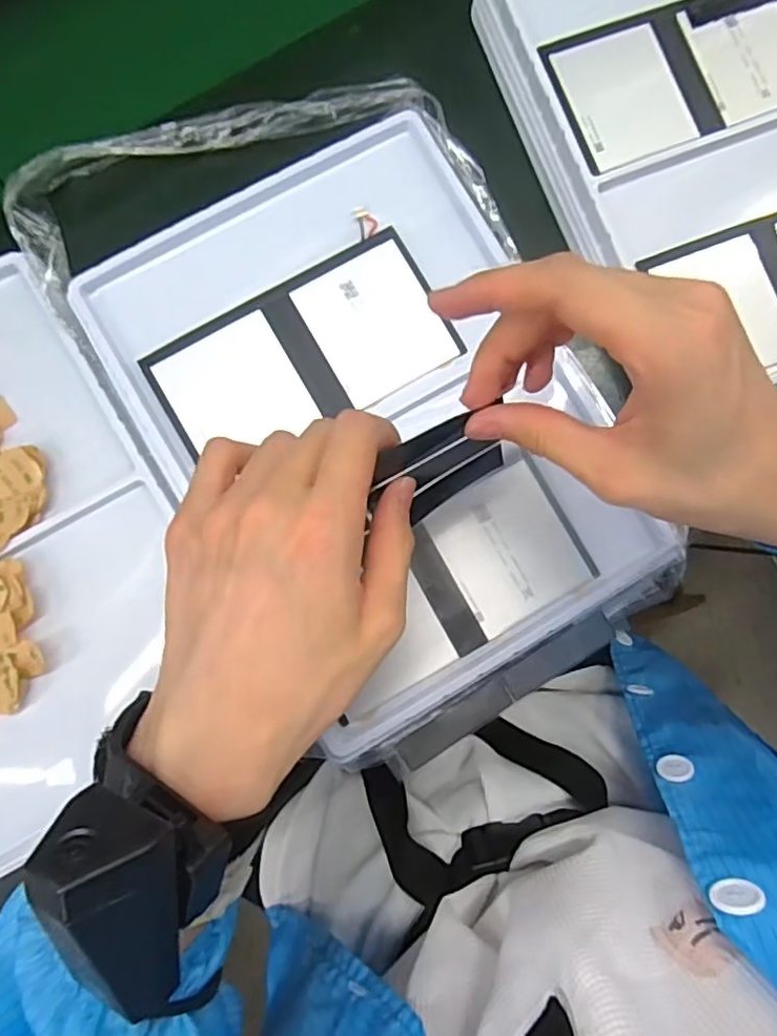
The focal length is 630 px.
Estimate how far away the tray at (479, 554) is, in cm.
37.9
